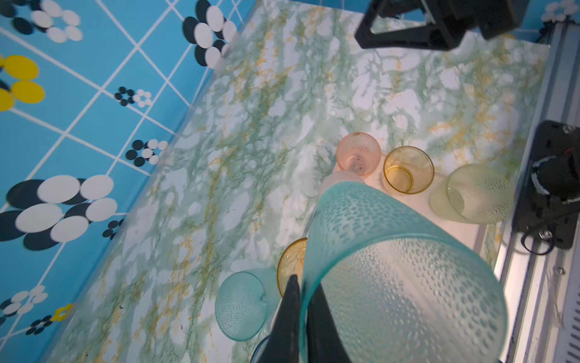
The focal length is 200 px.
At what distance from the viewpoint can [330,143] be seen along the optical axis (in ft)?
1.45

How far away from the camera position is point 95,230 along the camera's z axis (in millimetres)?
477

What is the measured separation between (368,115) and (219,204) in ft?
1.24

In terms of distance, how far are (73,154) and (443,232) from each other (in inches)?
23.77

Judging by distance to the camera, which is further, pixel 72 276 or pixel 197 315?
pixel 72 276

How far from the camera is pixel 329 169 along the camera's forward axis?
42.7 centimetres

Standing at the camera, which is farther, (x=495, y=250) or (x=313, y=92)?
(x=313, y=92)

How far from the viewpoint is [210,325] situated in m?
0.39

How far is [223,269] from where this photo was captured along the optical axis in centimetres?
41.6

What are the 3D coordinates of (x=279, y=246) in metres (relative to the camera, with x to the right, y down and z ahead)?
(-0.046, 0.146, 0.405)

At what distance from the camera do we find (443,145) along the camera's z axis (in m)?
0.39

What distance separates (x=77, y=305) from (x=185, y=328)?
0.29m

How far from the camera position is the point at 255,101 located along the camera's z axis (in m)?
0.51

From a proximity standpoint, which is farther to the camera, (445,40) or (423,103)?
(423,103)

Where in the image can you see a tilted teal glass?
(392,266)

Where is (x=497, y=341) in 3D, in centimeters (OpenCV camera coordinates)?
(8.0, 6.7, 8.3)

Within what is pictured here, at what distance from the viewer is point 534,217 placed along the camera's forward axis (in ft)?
1.07

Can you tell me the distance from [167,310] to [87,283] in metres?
0.24
